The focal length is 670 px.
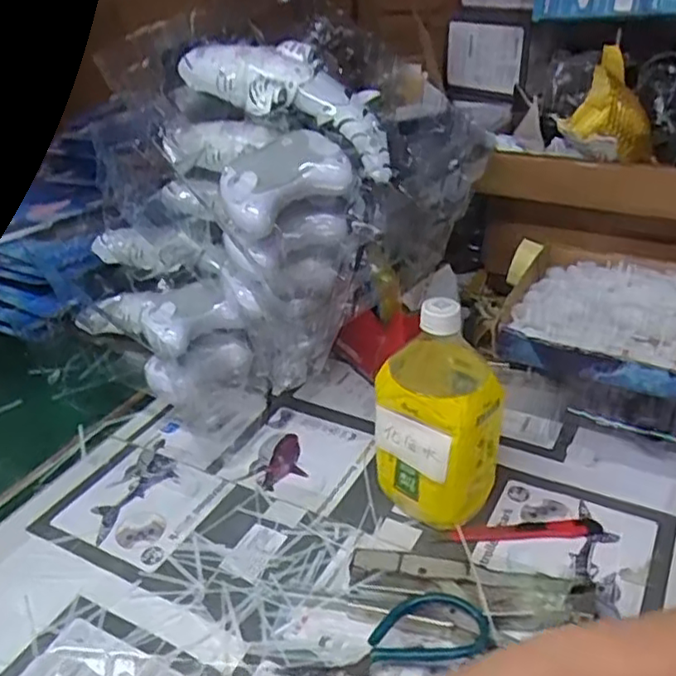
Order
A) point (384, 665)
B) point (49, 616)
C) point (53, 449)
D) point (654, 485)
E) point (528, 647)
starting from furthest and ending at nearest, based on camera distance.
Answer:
1. point (53, 449)
2. point (654, 485)
3. point (49, 616)
4. point (384, 665)
5. point (528, 647)

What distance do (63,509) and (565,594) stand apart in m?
0.450

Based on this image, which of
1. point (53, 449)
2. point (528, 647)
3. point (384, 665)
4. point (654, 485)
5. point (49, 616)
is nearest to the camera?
point (528, 647)

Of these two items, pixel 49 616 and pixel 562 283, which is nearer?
pixel 49 616

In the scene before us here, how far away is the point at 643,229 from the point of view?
752mm

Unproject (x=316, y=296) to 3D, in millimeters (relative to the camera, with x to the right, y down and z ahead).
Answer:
(-20, -37, 598)

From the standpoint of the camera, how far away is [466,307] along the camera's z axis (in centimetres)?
89.4

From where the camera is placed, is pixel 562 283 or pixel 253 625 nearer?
pixel 253 625

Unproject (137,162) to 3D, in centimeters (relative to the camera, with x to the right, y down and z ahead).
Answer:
(-21.8, -19.0, 72.2)

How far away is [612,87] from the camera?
2.256 ft

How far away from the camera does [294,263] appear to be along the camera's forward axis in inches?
22.95

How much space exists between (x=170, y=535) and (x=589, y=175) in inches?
22.05

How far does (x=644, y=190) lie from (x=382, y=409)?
14.49 inches

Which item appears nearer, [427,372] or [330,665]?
[330,665]

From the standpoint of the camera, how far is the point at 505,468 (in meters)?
0.639

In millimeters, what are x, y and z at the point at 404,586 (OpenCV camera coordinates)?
(51, 191, 511)

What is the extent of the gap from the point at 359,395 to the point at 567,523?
0.266 m

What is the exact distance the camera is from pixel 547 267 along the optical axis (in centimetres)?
72.0

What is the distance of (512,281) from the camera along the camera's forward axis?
0.858 m

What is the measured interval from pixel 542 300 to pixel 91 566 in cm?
48.0

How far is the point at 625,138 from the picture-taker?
697 millimetres

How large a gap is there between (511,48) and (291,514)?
2.250ft

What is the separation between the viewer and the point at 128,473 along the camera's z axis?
26.24 inches
